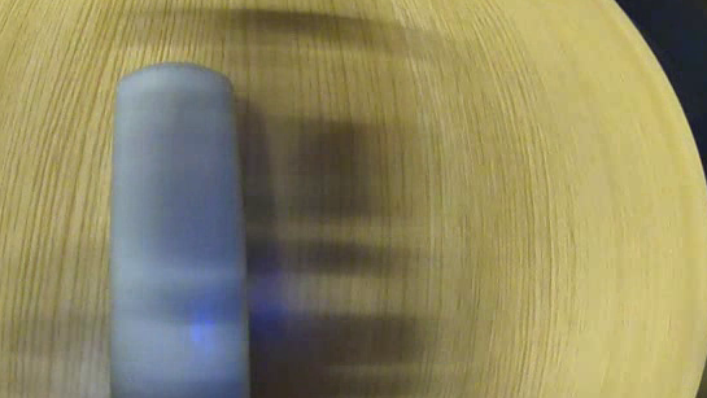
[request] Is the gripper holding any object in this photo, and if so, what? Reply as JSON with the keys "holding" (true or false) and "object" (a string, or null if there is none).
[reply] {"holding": false, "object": null}
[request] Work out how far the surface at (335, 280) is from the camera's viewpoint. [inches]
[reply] Approximately 6.1 inches
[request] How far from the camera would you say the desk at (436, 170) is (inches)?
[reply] Approximately 7.2 inches
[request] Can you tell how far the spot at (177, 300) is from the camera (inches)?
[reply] Approximately 3.5 inches
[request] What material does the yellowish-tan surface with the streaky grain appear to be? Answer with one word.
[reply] Wood
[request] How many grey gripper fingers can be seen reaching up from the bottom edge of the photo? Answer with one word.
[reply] One
